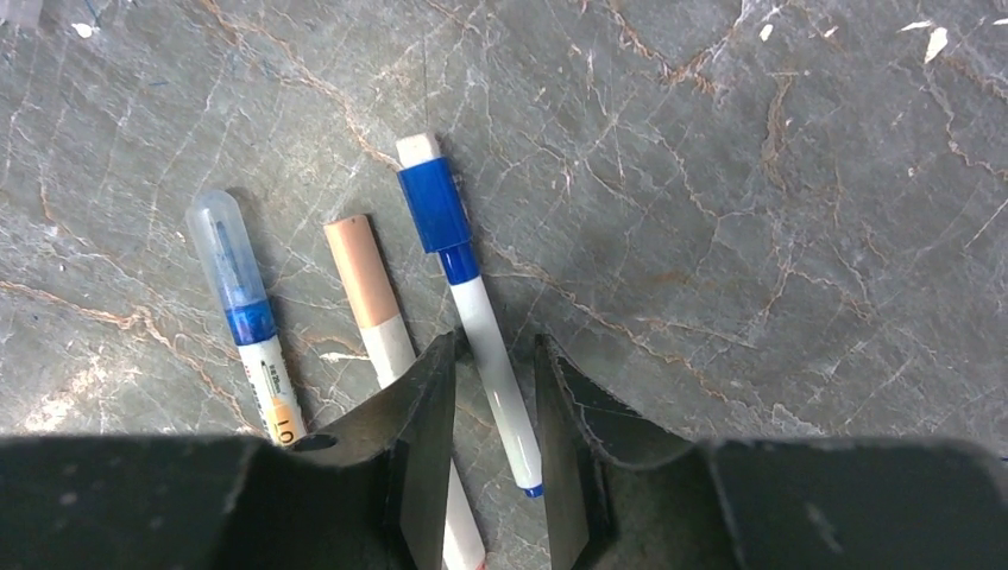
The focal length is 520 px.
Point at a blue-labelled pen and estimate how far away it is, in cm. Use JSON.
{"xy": [424, 177], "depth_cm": 13.3}
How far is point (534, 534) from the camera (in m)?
0.169
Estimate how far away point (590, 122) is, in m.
0.137
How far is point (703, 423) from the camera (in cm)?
15.7
